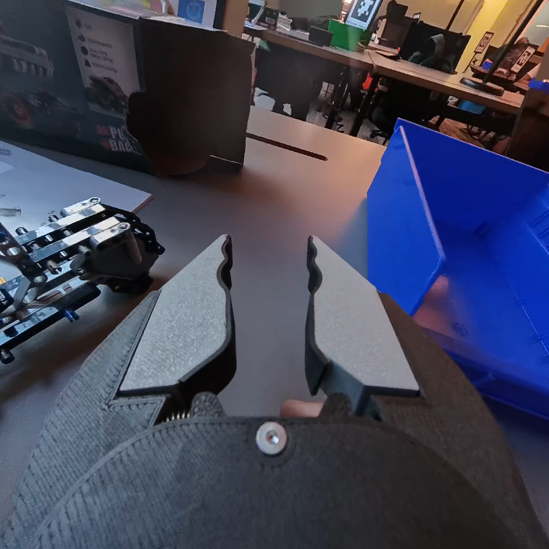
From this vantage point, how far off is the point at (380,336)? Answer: 0.078 m
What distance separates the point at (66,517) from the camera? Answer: 0.042 m
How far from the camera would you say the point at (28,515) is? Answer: 0.045 m
